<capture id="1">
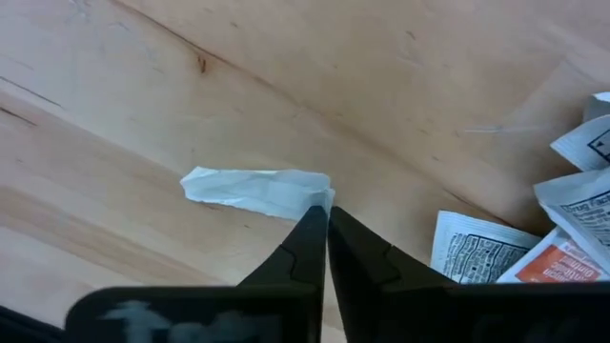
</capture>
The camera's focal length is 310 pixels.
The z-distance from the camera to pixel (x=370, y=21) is 7.1 cm.
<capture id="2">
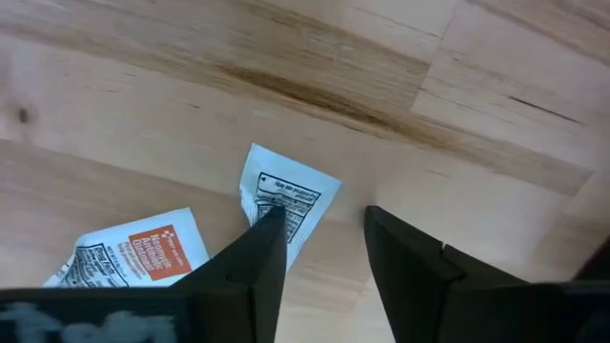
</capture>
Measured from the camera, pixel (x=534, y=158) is 10.2 cm away.
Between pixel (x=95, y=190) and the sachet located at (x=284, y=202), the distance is 6.0 cm.
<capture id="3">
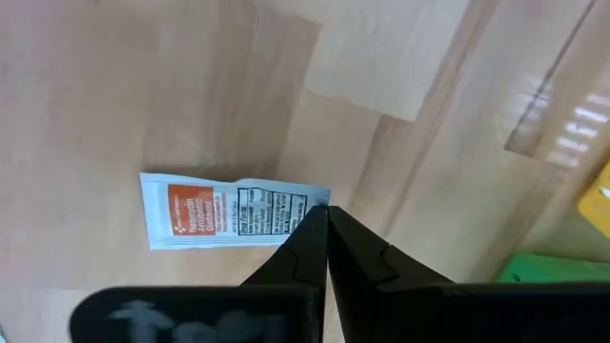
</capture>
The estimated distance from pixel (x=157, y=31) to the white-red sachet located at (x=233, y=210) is 6.1 cm.
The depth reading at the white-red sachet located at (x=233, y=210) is 11.2 cm.
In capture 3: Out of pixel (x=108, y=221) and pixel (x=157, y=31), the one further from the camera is pixel (x=108, y=221).
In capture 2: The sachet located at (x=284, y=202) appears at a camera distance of 10.3 cm.
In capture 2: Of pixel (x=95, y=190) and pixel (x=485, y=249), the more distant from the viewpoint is pixel (x=485, y=249).
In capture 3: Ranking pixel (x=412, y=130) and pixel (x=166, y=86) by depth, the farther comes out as pixel (x=412, y=130).
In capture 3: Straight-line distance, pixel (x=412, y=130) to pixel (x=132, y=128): 9.3 cm.
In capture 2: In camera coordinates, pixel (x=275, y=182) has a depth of 10.0 cm.
